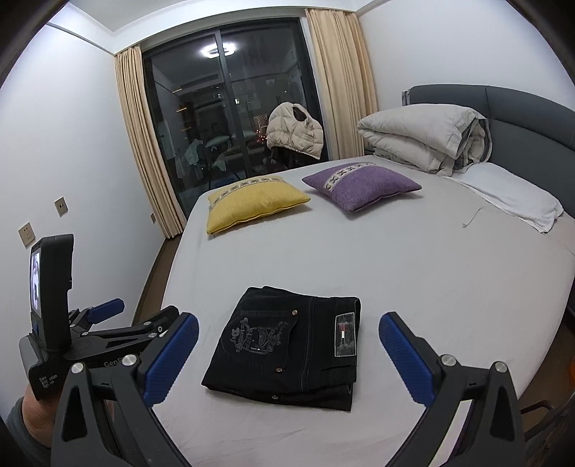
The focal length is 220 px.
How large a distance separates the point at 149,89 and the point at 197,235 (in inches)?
81.41

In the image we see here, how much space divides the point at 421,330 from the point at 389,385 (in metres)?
0.137

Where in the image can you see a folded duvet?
[428,135]

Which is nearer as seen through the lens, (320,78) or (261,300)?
(261,300)

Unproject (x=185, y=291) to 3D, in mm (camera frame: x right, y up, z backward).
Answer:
(-291, -130, -577)

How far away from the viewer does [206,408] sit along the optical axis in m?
0.314

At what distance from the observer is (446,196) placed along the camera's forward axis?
0.792m

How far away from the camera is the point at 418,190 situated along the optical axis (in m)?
0.889

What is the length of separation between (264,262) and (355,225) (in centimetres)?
33.7

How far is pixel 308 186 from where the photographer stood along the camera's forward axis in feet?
3.715

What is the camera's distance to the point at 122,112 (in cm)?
134.4

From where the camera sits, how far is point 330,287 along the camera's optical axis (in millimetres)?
518

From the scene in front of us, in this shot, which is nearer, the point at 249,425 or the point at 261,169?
the point at 249,425

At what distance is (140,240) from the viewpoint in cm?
160.5

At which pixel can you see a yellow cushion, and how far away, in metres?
[252, 203], 0.834 metres

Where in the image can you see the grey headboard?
(521,108)

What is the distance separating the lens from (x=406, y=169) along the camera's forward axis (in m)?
1.150

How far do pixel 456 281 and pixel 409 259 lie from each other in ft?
0.501

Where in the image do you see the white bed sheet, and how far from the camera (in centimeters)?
(413, 259), 54.4 centimeters

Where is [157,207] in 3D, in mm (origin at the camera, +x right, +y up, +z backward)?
(-1333, 406, -1982)

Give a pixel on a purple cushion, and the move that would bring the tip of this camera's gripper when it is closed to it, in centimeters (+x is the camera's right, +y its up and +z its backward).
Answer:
(361, 185), offset (28.0, 26.6, -65.0)
